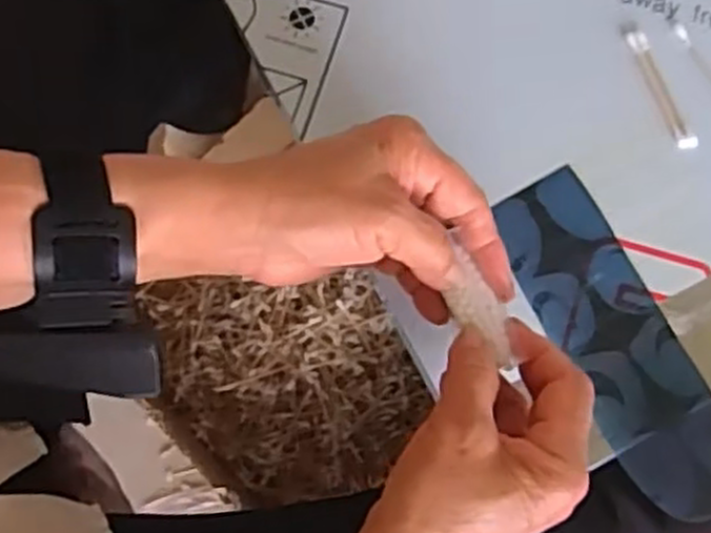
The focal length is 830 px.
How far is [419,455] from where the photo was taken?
0.32 m

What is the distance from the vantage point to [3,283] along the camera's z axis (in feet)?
1.02

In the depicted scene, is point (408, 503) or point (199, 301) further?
point (199, 301)

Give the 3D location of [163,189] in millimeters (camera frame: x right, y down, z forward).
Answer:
(-71, -28, 320)

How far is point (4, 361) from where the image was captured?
0.33m

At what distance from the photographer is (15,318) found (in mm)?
338

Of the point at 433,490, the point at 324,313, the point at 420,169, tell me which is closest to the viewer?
the point at 433,490

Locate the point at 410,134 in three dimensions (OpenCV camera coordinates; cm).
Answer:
(2.4, -5.5, 34.8)

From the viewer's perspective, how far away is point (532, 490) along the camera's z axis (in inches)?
12.36

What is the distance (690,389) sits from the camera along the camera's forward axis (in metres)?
0.42

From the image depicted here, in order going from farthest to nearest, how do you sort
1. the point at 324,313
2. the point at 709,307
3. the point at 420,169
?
the point at 324,313 → the point at 709,307 → the point at 420,169

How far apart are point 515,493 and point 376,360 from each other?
526mm

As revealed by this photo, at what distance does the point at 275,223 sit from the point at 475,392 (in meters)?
0.10

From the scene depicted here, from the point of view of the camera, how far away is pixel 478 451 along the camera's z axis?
31.4cm

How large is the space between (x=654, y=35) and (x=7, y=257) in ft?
1.18

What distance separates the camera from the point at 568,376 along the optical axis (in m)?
0.34

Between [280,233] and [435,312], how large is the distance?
3.82 inches

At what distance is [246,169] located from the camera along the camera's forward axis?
33.1 cm

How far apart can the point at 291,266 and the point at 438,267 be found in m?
0.06

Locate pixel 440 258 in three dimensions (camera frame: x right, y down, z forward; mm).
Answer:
(36, -3, 343)

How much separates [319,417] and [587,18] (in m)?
0.48
